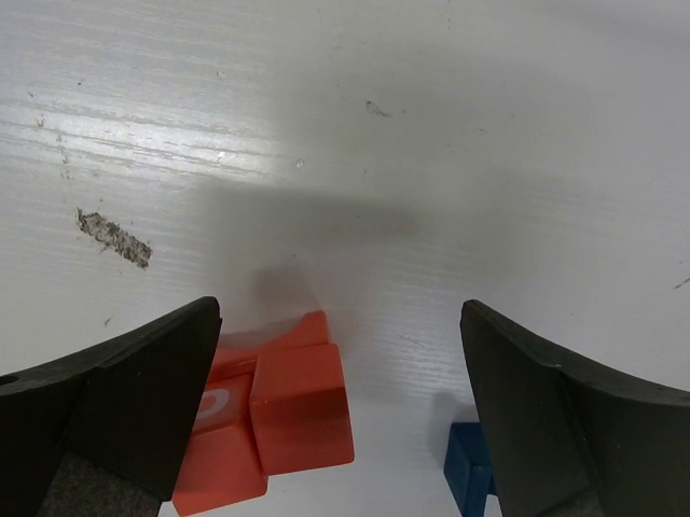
Question: Next, the distance between the blue block located at (x=470, y=469) and the red-orange blocks located at (x=278, y=420). Roughly is fine.
Answer: 10 centimetres

Question: What's the as-the-crow-flies distance from the spot at (x=279, y=322) to the spot at (x=484, y=291)? Roughly is fine.
Answer: 9 centimetres

Question: Going by depth from the camera, is the blue block located at (x=470, y=469) the nearer one relative to the red-orange blocks located at (x=278, y=420)? Write 1 for yes and 0 for no.
Answer: 0

Question: Between the spot at (x=453, y=18) and the spot at (x=500, y=323), which is at greater depth?
Answer: the spot at (x=453, y=18)

Question: For this image, determine the depth of the spot at (x=279, y=322). Roughly is fine.
Answer: 18 centimetres

Question: camera to the spot at (x=564, y=179) distance pls
Roughly is fine.
Answer: 18 centimetres

Question: Camera-to-spot at (x=484, y=291) range? Roughly is fine.
Answer: 19 centimetres

Question: depth from camera for the spot at (x=587, y=106)
Roughly is fine.
Answer: 17 centimetres

